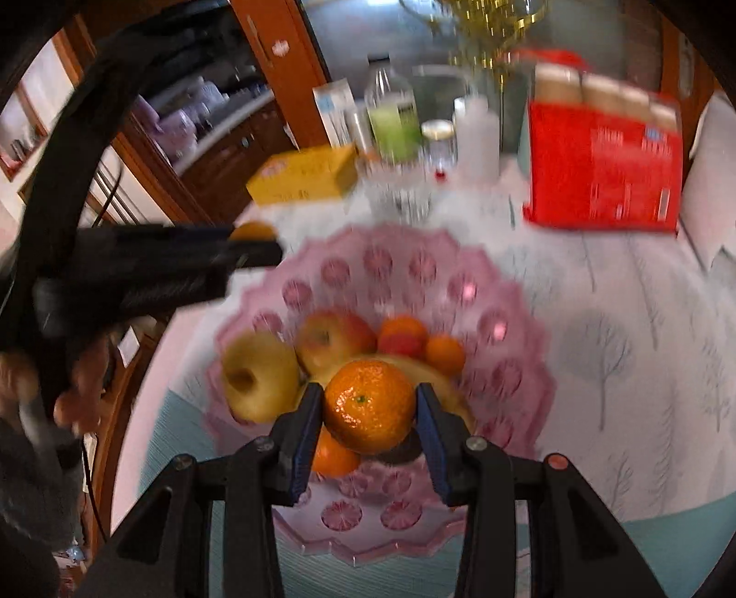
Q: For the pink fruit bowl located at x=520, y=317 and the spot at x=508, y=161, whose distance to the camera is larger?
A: the spot at x=508, y=161
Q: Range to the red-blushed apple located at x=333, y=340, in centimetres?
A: approx. 21.7 centimetres
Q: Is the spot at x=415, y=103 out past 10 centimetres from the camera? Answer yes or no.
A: yes
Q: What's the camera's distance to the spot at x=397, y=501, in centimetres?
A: approx. 15.8 centimetres
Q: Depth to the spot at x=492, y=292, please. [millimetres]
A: approx. 208 millimetres
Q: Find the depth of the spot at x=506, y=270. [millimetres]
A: approx. 280 millimetres
